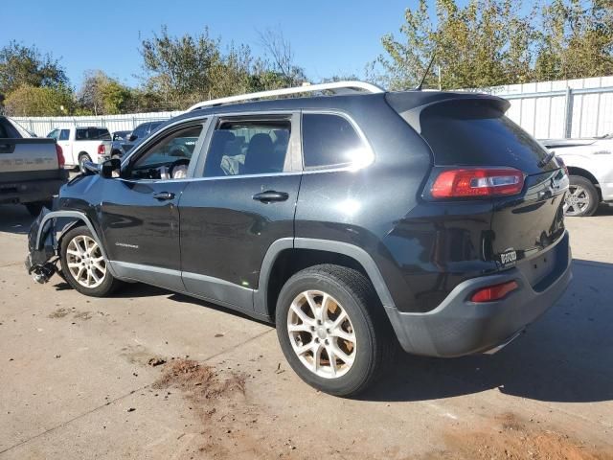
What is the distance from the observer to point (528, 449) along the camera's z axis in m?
2.71

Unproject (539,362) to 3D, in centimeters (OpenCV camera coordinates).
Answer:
(160, 91, 366)

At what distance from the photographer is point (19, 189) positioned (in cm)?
889

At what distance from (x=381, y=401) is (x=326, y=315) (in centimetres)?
62

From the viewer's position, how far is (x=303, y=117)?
11.3 feet

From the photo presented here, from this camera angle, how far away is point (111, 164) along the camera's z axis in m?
4.74

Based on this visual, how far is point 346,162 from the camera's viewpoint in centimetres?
316

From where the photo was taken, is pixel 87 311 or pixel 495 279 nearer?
pixel 495 279

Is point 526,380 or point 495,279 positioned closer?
point 495,279

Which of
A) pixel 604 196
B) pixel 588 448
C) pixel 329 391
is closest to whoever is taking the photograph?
pixel 588 448

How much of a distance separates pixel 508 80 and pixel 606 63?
3.31 meters

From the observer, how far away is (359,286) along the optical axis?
303 cm

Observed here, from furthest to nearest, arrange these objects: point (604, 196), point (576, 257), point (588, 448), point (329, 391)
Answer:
point (604, 196) > point (576, 257) > point (329, 391) > point (588, 448)

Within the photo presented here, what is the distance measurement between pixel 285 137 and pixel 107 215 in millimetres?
2073

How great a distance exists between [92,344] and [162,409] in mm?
1297

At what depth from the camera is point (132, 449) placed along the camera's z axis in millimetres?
2818

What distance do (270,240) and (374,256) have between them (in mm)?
796

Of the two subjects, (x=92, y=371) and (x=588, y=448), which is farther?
(x=92, y=371)

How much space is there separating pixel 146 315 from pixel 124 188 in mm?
1146

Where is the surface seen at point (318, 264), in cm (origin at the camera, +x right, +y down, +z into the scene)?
(8, 22, 340)

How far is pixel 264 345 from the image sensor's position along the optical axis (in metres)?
4.09

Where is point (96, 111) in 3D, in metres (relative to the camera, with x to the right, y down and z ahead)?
(-16.71, -9.40, 42.44)

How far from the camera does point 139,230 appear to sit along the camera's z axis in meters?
4.43
